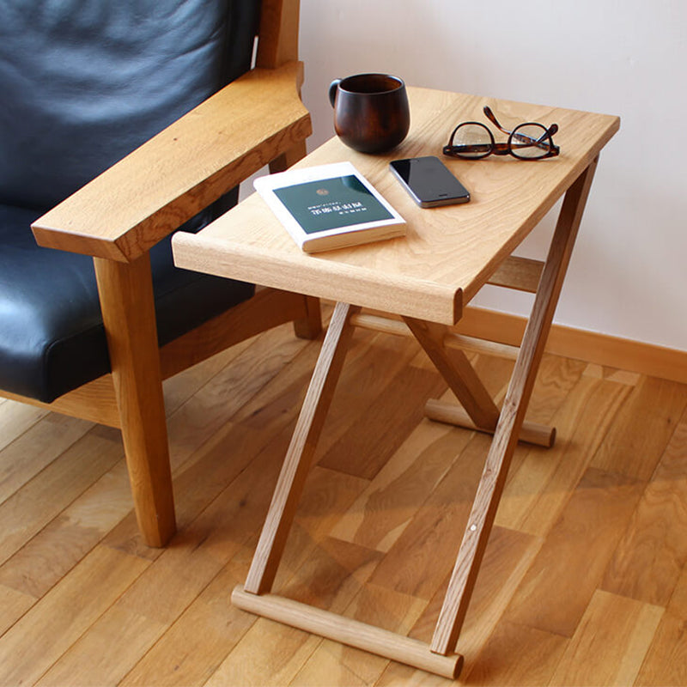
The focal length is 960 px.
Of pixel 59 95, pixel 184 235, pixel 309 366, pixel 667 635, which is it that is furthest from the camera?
pixel 309 366

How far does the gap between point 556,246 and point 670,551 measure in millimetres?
557

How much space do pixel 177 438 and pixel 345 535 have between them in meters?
0.44

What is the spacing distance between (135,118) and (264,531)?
0.77 metres

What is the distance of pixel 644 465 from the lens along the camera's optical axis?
180cm

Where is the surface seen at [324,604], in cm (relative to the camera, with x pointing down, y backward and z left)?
(41, -151, 3)

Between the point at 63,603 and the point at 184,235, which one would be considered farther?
the point at 63,603

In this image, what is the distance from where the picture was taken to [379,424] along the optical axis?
6.32 ft

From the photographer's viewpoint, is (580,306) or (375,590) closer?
(375,590)

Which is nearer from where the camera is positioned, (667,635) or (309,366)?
(667,635)

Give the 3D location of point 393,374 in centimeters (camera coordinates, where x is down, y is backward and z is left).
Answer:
(7, -208, -11)

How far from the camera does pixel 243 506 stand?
1.72 m

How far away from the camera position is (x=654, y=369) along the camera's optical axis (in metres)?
2.06

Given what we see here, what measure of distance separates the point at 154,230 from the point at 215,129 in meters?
0.29

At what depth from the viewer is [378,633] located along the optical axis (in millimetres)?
1423

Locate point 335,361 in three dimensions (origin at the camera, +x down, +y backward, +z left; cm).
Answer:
(3, -154, 1)

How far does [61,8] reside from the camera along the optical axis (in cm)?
176

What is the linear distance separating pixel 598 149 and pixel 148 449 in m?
0.83

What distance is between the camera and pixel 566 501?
5.65 feet

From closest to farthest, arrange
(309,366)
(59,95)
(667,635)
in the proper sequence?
(667,635)
(59,95)
(309,366)

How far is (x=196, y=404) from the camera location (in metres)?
1.99

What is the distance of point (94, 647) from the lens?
4.74ft

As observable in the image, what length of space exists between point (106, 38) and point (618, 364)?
48.7 inches
